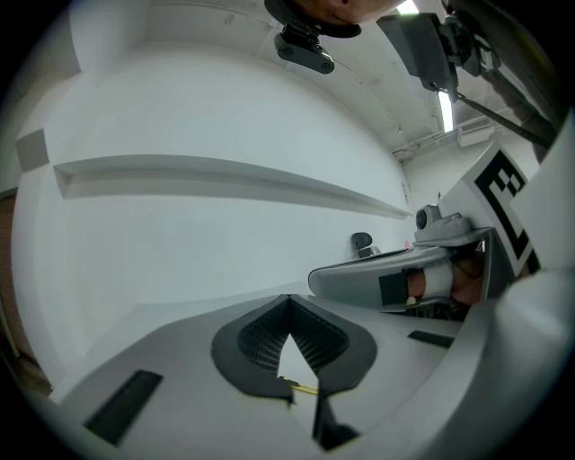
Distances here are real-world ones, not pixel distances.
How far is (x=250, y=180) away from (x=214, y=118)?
424 millimetres

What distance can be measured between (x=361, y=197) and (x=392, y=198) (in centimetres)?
98.8

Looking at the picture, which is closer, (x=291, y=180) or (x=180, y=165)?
(x=180, y=165)

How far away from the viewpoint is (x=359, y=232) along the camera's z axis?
138.2 cm

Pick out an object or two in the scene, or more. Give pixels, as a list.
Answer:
- yellow knife (305, 388)

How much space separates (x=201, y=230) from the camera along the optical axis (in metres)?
0.622

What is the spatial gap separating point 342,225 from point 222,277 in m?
1.084

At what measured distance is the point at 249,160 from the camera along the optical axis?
0.655m

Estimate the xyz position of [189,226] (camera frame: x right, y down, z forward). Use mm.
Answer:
(-489, -21, 590)

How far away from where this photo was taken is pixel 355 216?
1.374 meters

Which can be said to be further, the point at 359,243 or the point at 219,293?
the point at 359,243

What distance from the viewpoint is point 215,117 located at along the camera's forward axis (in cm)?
56.8

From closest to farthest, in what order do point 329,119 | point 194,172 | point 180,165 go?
point 180,165 < point 194,172 < point 329,119

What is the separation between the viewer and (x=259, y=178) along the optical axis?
81.9 cm

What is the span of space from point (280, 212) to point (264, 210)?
0.374 ft

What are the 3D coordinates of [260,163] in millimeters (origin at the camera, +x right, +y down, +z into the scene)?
(-143, -375, 691)

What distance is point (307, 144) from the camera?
3.020ft

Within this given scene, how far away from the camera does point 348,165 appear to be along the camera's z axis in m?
1.187
